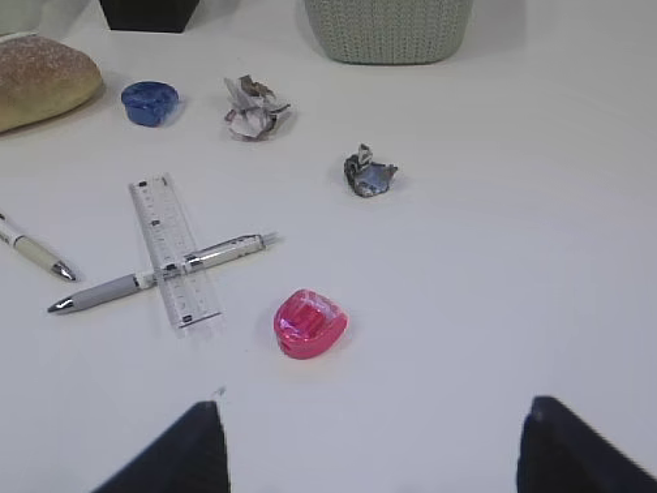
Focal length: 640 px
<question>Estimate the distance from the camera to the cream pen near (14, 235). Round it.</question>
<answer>43 cm.</answer>
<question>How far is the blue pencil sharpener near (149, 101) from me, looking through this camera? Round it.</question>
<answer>51 cm.</answer>
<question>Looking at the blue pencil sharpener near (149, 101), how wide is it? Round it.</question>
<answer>4 cm.</answer>
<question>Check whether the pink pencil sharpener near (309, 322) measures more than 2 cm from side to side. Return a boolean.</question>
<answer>True</answer>
